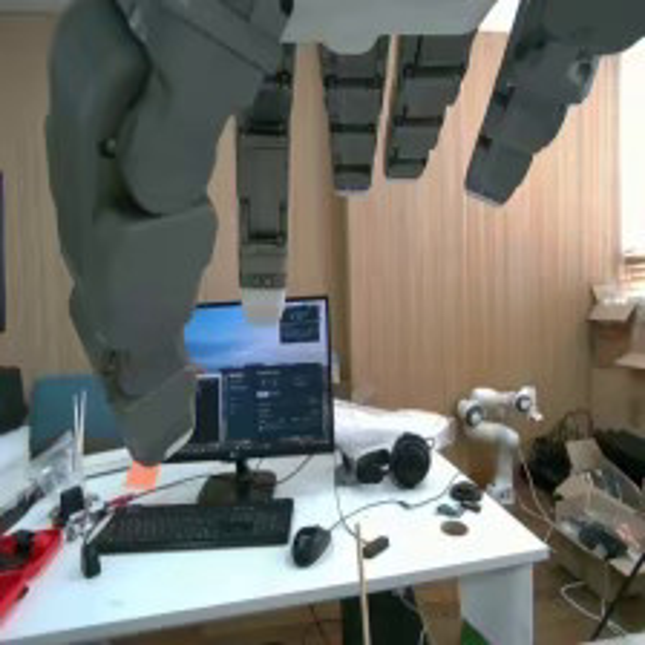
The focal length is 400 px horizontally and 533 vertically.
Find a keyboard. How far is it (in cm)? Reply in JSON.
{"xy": [174, 528], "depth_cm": 88.4}
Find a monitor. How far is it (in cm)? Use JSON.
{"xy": [263, 390], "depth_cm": 106.7}
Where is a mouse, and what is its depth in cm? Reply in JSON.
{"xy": [309, 542], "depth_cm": 78.1}
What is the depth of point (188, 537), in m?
0.854
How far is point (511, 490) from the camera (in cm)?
265.6
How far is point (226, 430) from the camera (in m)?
1.058
